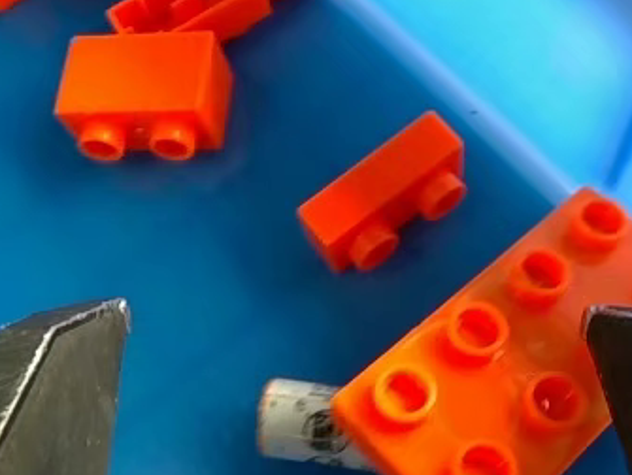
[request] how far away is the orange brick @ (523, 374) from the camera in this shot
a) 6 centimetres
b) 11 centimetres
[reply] b)
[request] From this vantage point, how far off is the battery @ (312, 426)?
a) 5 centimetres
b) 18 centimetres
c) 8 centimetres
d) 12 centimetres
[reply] d)
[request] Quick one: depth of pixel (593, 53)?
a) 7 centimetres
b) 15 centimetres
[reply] b)
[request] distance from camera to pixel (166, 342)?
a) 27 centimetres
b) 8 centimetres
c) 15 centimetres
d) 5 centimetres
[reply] c)
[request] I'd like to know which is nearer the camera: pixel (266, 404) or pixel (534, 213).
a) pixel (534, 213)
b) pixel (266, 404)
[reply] b)
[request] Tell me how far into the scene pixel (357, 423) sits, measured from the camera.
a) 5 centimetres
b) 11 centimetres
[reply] b)
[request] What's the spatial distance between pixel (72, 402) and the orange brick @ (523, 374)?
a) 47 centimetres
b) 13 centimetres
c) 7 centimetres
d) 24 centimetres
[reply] c)
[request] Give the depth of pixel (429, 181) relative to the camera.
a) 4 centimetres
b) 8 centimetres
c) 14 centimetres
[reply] c)
